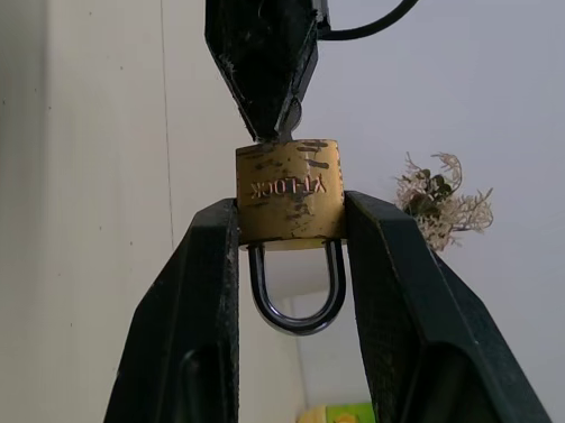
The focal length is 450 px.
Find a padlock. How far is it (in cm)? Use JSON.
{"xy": [291, 180], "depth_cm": 9.8}
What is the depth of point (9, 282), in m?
0.166
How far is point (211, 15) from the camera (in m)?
0.111
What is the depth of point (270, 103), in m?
0.104
